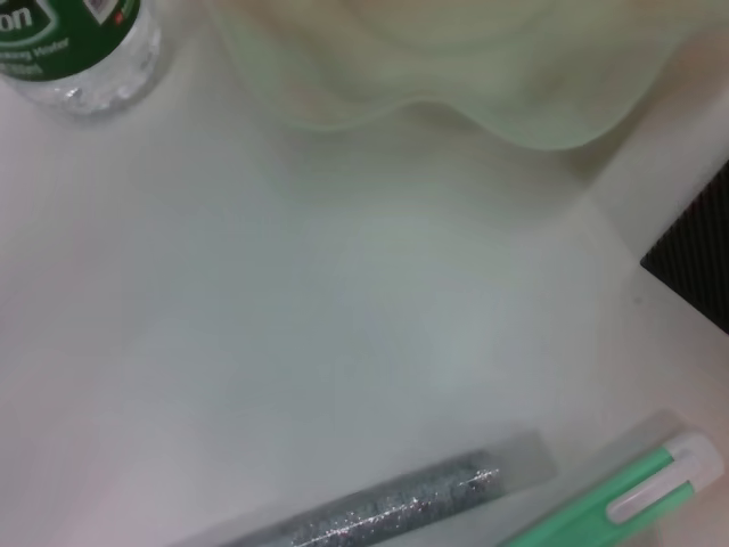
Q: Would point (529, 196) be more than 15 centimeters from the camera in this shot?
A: yes
